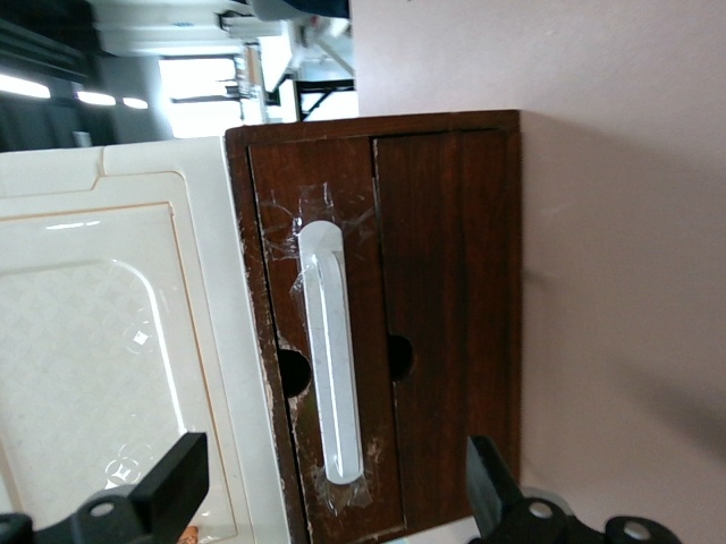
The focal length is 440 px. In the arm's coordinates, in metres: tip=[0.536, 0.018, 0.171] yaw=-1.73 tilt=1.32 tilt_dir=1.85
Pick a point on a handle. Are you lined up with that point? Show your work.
Handle: at (321, 237)
Going straight down, the gripper lands at: (708, 328)
Gap right in the picture ~ -0.156 m
Gap up in the picture ~ -0.008 m (measured parallel to the ground, though from here the point appears above the landing spot)
Picture right, in the arm's axes = (cos(yaw), sin(yaw)) = (cos(-1.73), sin(-1.73)) = (-0.159, -0.987)
Picture up, in the arm's axes = (-sin(yaw), cos(yaw)) = (0.987, -0.159)
Move = gap right * picture right + gap up * picture up = -0.156 * (-0.159, -0.987) + (-0.008) * (0.987, -0.159) = (0.017, 0.155) m
Target = tip + move = (0.536, 0.018) + (0.017, 0.155) = (0.553, 0.173) m
Distance to move = sqrt(0.017**2 + 0.155**2) = 0.156 m
Lined up (within 0.02 m)? 0.156 >= 0.02, so no
